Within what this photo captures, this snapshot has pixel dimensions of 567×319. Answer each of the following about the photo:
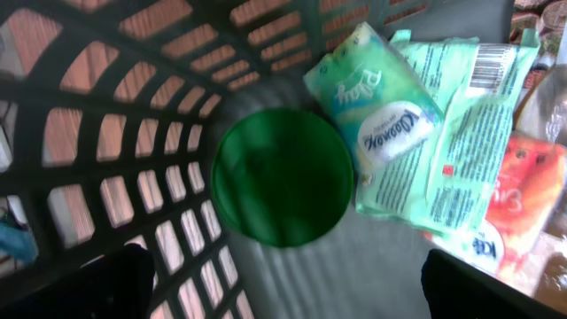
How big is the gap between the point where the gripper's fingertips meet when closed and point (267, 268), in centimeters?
13.7

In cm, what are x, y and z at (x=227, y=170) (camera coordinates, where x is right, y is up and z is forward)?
(-2.7, -0.5, 13.5)

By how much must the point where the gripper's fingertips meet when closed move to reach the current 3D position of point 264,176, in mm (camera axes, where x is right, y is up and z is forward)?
(-8, 26, 38)

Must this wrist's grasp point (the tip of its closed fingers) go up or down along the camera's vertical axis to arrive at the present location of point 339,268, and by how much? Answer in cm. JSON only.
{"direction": "down", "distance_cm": 4.7}

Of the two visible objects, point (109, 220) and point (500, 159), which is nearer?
point (109, 220)

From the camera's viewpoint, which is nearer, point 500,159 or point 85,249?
point 85,249

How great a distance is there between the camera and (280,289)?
0.730 feet

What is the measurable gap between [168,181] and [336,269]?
0.14m

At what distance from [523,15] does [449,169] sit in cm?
10.5

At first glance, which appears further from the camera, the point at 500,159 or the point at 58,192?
the point at 500,159

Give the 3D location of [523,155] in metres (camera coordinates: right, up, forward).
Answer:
(0.129, 0.003, 0.154)

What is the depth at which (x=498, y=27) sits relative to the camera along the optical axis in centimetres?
18.1

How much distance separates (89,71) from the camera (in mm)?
107

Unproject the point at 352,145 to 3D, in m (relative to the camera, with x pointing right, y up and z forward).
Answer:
(0.038, 0.008, 0.164)

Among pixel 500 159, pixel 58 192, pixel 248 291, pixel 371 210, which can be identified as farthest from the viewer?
pixel 248 291

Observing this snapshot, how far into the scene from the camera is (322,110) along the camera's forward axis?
0.20 metres

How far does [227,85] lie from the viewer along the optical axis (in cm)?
18.4

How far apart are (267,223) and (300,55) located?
4.15 inches

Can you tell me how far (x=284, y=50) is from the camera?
164 mm

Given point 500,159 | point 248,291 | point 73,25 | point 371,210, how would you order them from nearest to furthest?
point 73,25
point 500,159
point 371,210
point 248,291

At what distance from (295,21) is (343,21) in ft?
0.10

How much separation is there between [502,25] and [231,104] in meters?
0.18

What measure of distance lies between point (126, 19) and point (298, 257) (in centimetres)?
18.4

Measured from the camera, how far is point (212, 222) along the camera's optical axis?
201 mm

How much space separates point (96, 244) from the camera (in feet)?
0.39

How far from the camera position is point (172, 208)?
0.17m

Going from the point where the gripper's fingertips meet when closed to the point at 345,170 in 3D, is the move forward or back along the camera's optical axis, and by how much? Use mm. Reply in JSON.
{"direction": "forward", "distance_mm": 33}
